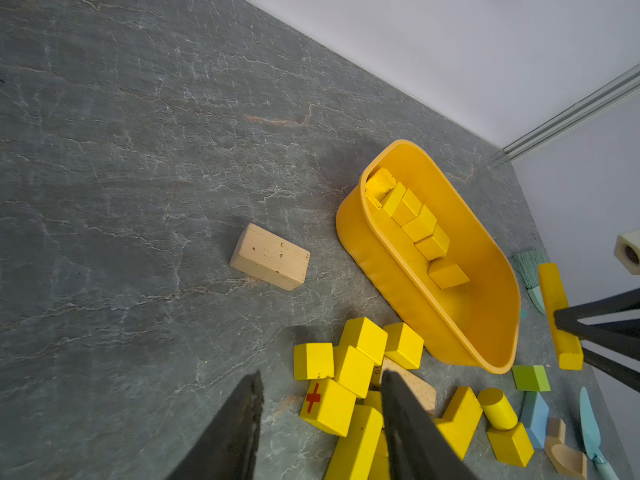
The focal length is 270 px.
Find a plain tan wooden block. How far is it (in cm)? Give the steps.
Position in the image: (265, 255)
Endpoints: (237, 243), (305, 275)
Size in the image = sqrt((305 - 237)^2 + (275 - 243)^2) = 75 px
Physical size: about 6.2 cm
Distance from the camera = focal length * physical size / size in the image = 270 * 6.2 / 75 = 22.3 cm
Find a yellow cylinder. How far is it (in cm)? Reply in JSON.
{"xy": [500, 414], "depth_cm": 30.5}
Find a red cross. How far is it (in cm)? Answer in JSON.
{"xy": [313, 397], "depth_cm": 21.3}
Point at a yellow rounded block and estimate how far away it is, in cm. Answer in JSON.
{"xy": [404, 347], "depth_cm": 25.9}
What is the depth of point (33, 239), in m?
0.173
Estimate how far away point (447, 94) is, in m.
0.564
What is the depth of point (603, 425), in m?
0.471
